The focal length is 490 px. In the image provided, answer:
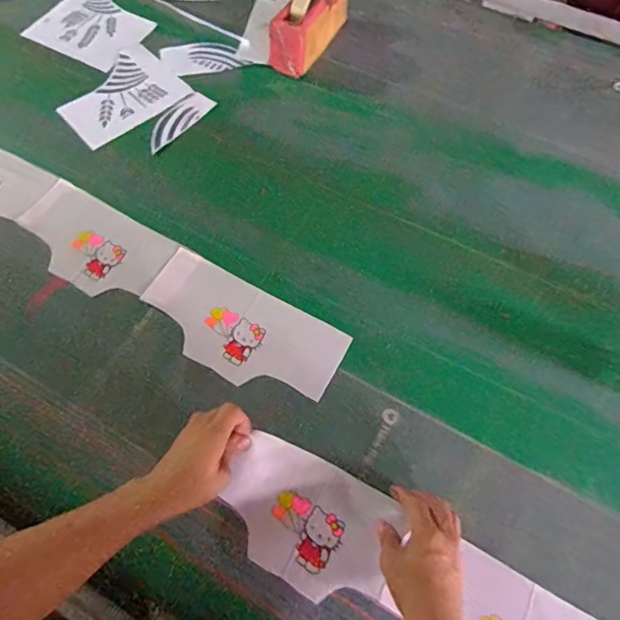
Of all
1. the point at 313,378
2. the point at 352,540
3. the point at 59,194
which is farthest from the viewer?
the point at 59,194

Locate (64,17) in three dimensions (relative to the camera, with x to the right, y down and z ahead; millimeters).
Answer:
(-505, -600, 928)

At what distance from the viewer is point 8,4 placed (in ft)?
3.19

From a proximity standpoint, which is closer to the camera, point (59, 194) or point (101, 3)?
point (59, 194)

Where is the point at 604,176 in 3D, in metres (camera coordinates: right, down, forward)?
(0.461, -0.212, 0.815)

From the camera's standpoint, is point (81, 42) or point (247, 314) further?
point (81, 42)

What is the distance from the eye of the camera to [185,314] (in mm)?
680

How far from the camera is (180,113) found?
841 mm

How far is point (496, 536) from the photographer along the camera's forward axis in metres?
0.60

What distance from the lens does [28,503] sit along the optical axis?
1.867 ft

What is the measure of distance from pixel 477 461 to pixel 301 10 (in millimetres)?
754

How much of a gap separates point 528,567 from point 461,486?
0.10m

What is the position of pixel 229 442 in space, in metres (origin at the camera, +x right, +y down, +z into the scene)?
(-0.089, 0.141, 0.525)

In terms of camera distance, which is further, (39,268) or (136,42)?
(136,42)

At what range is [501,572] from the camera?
0.58 metres

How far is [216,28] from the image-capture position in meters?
0.94

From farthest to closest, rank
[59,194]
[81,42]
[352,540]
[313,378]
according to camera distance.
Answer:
[81,42]
[59,194]
[313,378]
[352,540]

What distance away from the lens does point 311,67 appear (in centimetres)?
89.9

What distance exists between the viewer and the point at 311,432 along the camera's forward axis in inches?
25.09

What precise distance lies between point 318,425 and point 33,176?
0.60 meters

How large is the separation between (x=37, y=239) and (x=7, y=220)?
0.08 metres

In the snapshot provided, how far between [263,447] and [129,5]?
926mm

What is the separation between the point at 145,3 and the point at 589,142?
2.884ft
